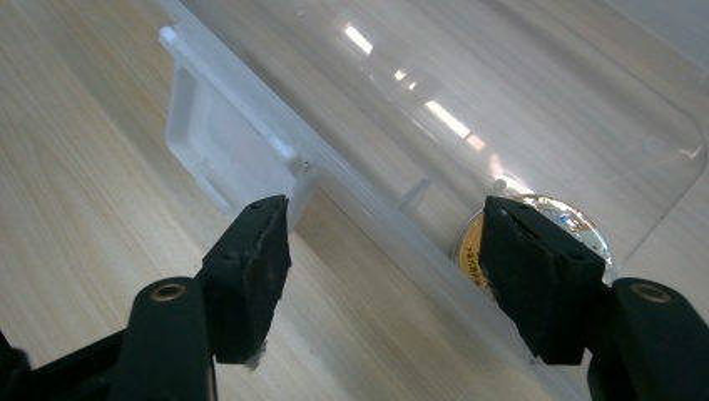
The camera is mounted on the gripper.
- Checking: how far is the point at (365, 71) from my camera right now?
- Estimated at 21.8 centimetres.
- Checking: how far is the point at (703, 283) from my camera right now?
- Estimated at 18.3 centimetres.
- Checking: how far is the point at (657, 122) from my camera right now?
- Estimated at 20.4 centimetres.
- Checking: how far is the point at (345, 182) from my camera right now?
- Estimated at 20.1 centimetres.
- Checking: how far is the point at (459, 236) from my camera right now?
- Estimated at 19.2 centimetres.
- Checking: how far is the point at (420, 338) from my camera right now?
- Estimated at 18.1 centimetres.
